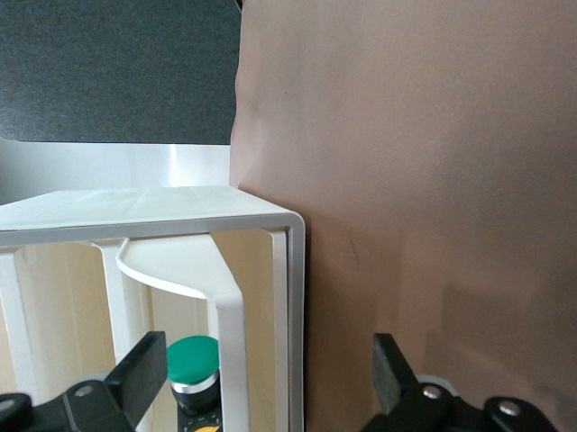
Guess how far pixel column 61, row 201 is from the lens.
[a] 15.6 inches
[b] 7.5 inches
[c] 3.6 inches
[a] 15.6 inches

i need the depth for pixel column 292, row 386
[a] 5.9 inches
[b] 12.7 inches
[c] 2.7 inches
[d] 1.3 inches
[b] 12.7 inches

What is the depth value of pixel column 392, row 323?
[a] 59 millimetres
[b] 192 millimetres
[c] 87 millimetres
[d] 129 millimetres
[b] 192 millimetres

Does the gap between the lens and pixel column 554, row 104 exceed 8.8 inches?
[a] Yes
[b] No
[b] No

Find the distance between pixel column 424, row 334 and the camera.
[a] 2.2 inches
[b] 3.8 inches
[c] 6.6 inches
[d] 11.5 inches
[c] 6.6 inches

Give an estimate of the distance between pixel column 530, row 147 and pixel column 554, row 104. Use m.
0.014 metres

